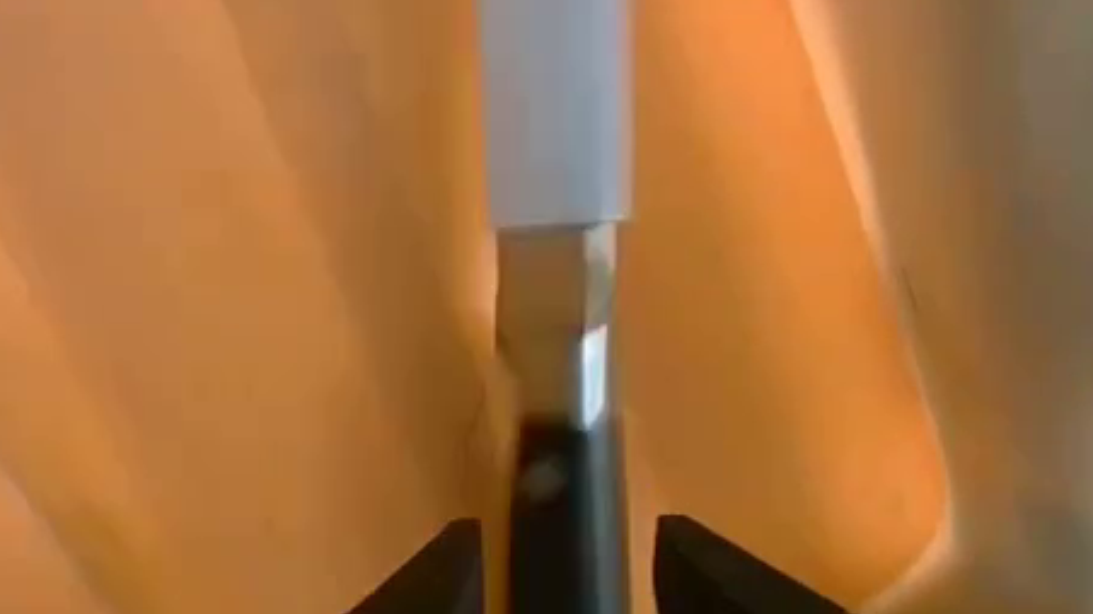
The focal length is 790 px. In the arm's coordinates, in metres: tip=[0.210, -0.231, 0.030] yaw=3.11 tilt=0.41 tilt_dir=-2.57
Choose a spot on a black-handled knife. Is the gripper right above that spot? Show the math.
Black-handled knife: at (559, 557)
Where the gripper would land: (558, 530)
Gap right in the image: about 0.001 m
Gap up in the image: about -0.005 m
Image right, in the arm's axes = (cos(yaw), sin(yaw)) = (cos(3.11), sin(3.11)) = (-1.000, 0.032)
Image up, in the arm's axes = (-sin(yaw), cos(yaw)) = (-0.032, -1.000)
Move = gap right * image right + gap up * image up = 0.001 * (-1.000, 0.032) + (-0.005) * (-0.032, -1.000) = (-0.001, 0.005) m
New position = tip + move = (0.210, -0.231) + (-0.001, 0.005) = (0.209, -0.226) m
Distance to move = sqrt((-0.001)^2 + 0.005^2) = 0.005 m
Lined up (within 0.02 m)? 0.005 < 0.02, so yes
